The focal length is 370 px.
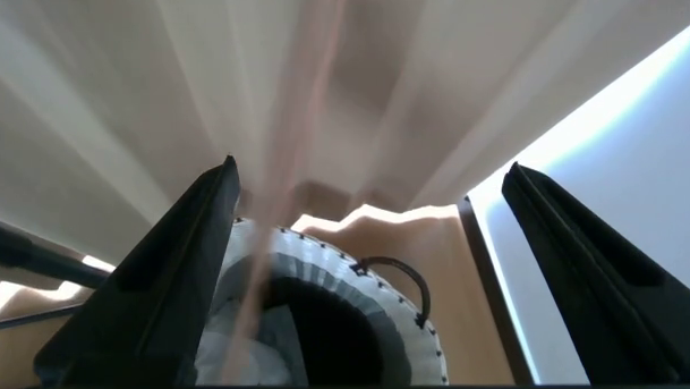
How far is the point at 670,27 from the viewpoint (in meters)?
0.50

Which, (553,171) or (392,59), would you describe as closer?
(392,59)

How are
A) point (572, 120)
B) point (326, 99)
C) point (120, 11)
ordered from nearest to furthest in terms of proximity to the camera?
point (120, 11), point (326, 99), point (572, 120)

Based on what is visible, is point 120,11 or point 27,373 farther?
point 27,373

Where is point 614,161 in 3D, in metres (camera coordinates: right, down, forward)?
(0.494, -0.060, 0.665)

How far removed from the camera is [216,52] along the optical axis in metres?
0.38

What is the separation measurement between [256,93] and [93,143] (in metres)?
0.24

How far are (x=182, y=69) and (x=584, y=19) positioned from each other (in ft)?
1.58

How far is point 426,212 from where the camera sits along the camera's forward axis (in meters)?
1.19

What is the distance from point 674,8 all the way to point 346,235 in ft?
2.82

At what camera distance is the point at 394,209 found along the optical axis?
3.599 ft

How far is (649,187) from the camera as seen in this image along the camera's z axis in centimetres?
60.9

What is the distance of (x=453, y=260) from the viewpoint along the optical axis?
3.763 feet

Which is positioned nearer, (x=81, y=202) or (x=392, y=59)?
(x=392, y=59)

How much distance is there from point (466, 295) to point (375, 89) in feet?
2.70

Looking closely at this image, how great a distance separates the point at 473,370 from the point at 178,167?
0.94 meters

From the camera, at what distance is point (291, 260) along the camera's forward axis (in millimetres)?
783

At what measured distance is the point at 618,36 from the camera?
1.640 feet

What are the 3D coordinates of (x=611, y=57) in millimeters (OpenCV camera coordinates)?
(403, -207, 547)

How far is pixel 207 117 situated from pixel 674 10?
616 mm

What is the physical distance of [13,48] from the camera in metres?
0.33

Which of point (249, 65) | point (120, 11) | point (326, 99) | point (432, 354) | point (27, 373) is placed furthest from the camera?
point (27, 373)

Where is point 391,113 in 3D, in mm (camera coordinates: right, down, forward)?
(73, -123, 567)
